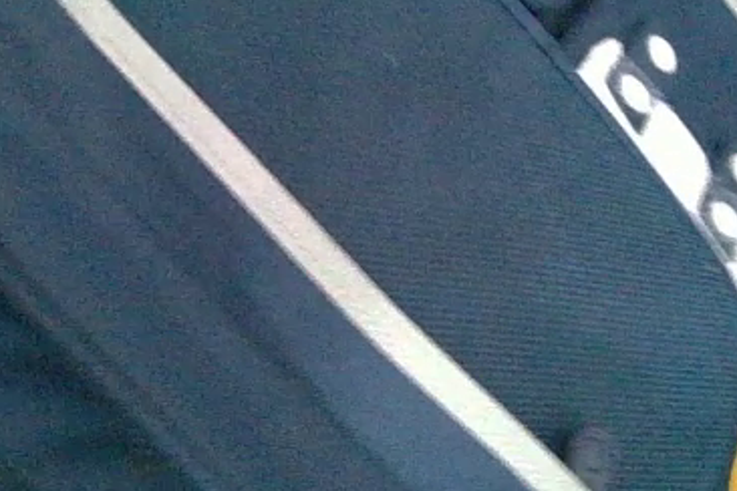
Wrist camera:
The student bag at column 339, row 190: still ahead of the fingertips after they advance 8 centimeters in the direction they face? yes
